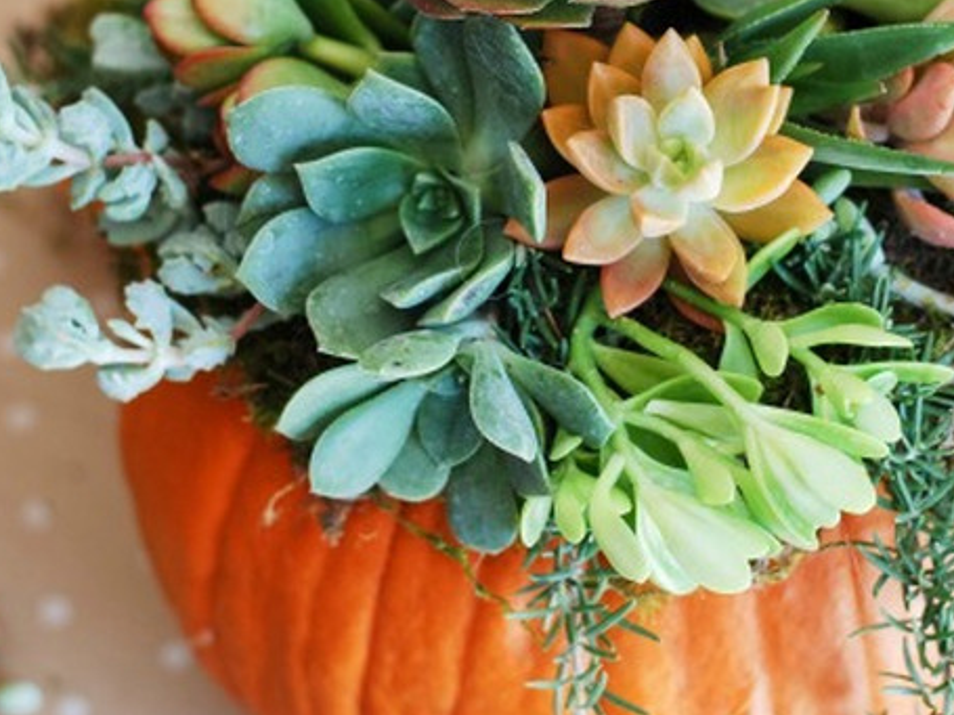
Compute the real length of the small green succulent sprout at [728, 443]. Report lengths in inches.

About 3.5 inches.

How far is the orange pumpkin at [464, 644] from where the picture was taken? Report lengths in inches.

About 23.5 inches.

